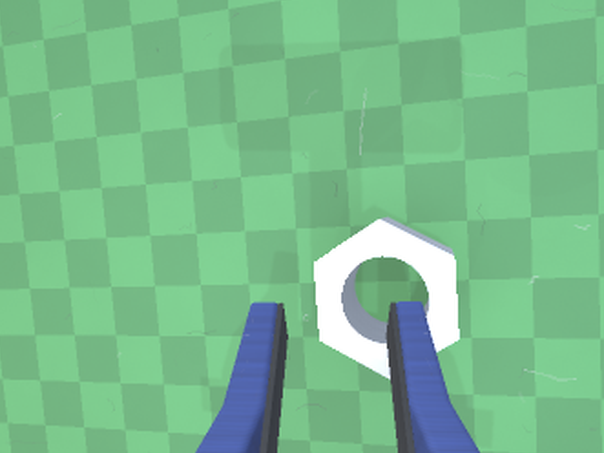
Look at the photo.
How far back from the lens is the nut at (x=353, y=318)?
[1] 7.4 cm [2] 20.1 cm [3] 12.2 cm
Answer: 3
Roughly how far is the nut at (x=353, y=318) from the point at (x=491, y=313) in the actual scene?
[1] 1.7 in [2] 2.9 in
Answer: 1
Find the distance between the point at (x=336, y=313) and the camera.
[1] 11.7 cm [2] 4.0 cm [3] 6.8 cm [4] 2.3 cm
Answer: 1
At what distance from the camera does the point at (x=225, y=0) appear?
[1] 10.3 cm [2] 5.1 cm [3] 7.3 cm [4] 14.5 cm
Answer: 4
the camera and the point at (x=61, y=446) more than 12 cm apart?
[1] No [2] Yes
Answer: 2
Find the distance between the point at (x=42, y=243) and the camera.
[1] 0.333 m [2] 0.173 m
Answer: 2
